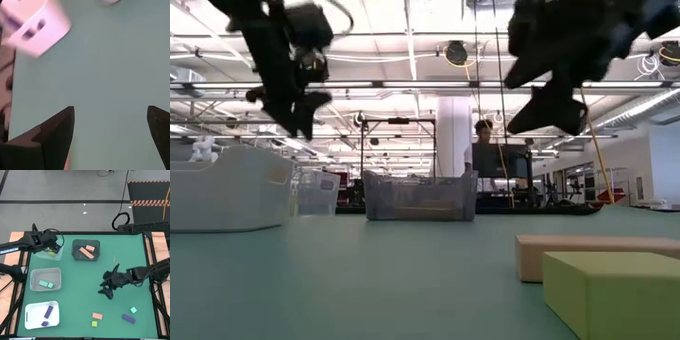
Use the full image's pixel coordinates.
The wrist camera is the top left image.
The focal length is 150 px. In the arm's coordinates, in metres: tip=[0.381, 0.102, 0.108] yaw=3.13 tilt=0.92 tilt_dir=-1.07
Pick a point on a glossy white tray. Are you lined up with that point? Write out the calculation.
Glossy white tray: pixel (36, 26)
Going straight down, the gripper lands at: (150, 129)
Gap right in the image ≈ -0.169 m
Gap up in the image ≈ 0.196 m
Image right, in the arm's axes = (cos(yaw), sin(yaw)) = (cos(3.13), sin(3.13)) = (-1.000, 0.012)
Image up, in the arm's axes = (-sin(yaw), cos(yaw)) = (-0.012, -1.000)
Move = gap right * image right + gap up * image up = -0.169 * (-1.000, 0.012) + 0.196 * (-0.012, -1.000) = (0.167, -0.198) m
Goal = tip + move = (0.381, 0.102) + (0.167, -0.198) = (0.548, -0.096) m
Distance to move = sqrt(0.167^2 + (-0.198)^2) = 0.259 m
Lined up (within 0.02 m)? 0.259 >= 0.02, so no
